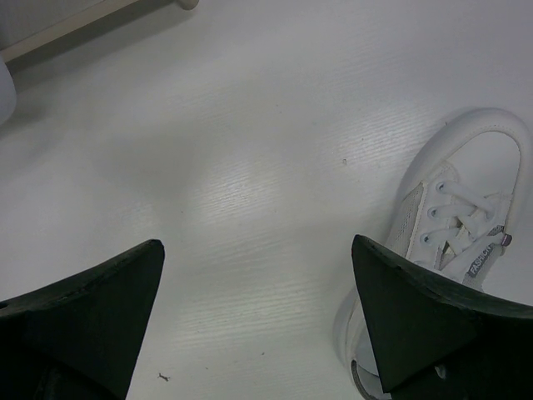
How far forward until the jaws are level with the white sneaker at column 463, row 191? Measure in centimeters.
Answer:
6.8 cm
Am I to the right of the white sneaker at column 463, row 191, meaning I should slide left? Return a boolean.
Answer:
false
